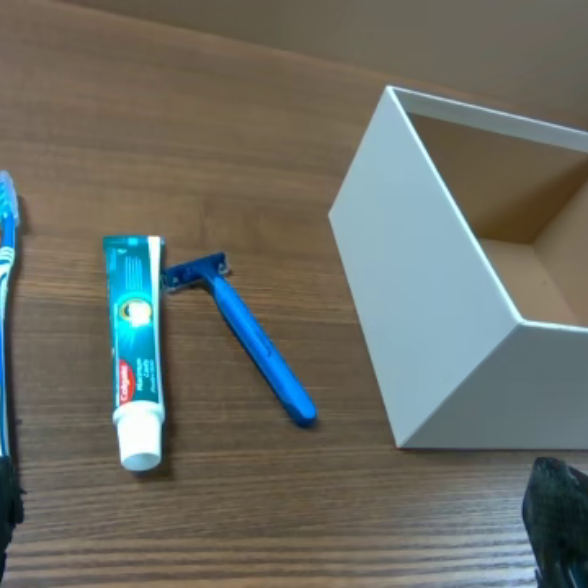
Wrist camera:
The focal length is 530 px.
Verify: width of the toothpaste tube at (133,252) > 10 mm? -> yes
